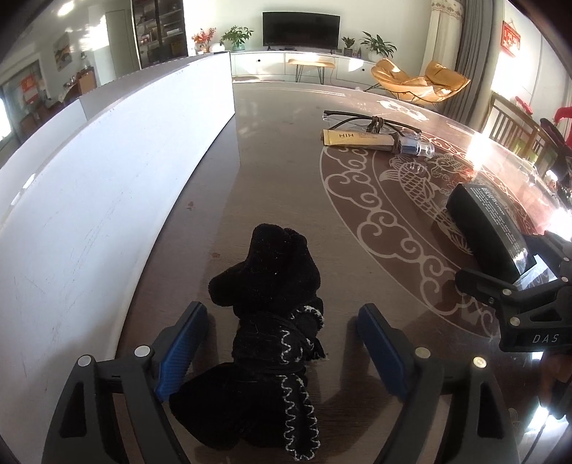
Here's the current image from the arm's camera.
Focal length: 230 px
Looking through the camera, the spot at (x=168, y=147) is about 0.15 metres away.
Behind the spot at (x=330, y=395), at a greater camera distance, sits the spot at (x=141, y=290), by 0.03 metres.
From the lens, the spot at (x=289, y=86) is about 0.41 metres away.
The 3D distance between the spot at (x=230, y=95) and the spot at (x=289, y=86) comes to 0.21 metres.
